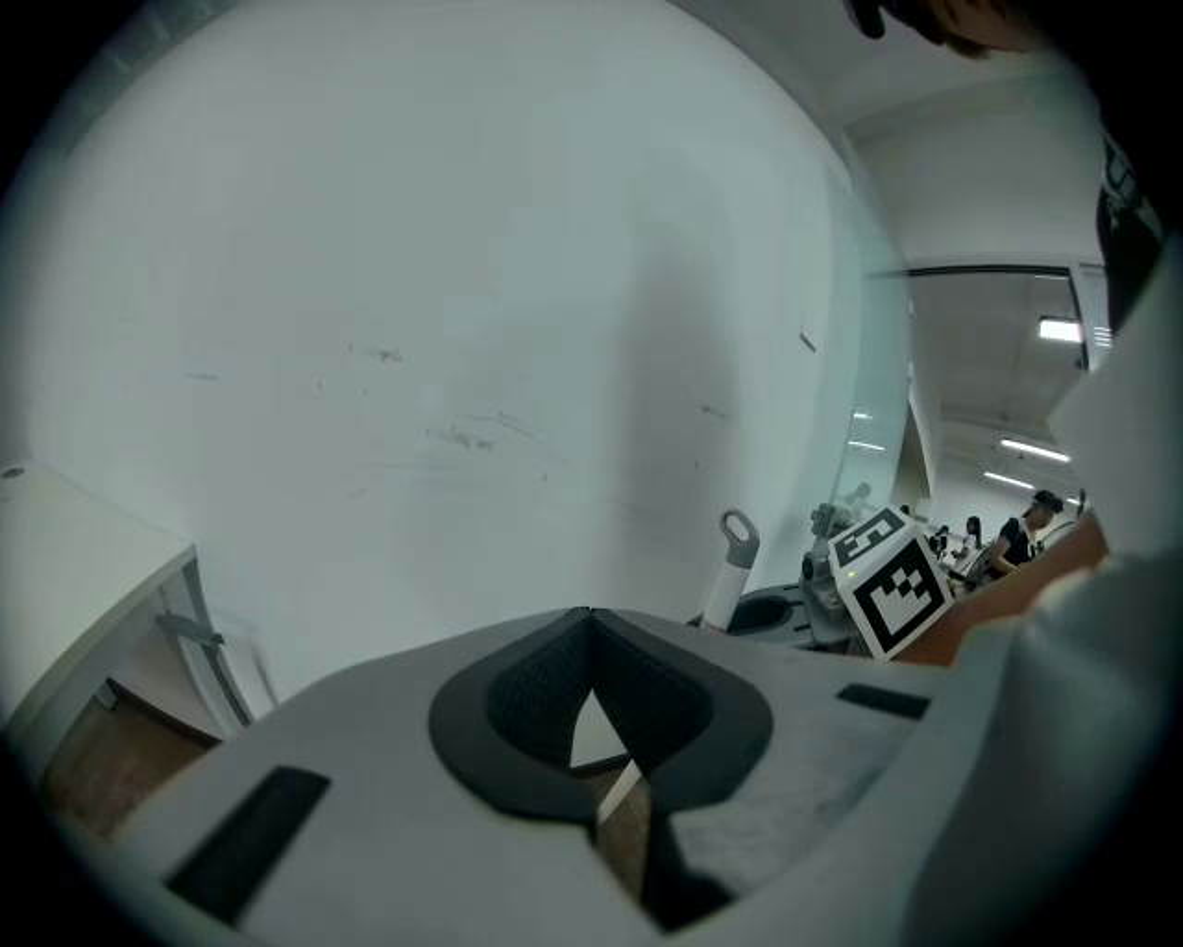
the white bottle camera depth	20.3 cm.
